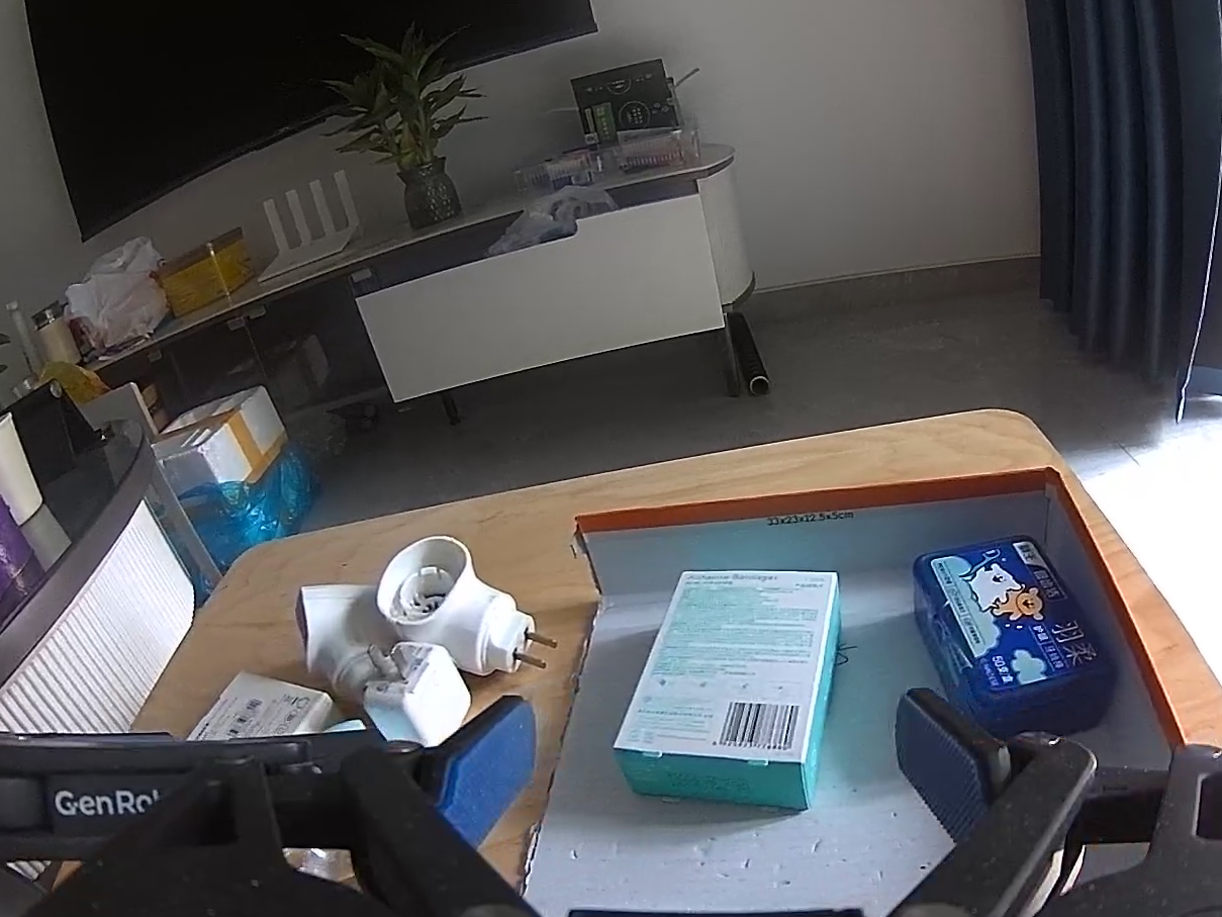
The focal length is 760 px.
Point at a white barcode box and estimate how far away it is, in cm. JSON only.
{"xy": [730, 703], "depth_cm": 25.7}
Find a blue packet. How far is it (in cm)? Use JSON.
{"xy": [1016, 653], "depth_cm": 24.7}
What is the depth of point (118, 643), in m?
0.534
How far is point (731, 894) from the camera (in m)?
0.227
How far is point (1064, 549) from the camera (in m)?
0.285
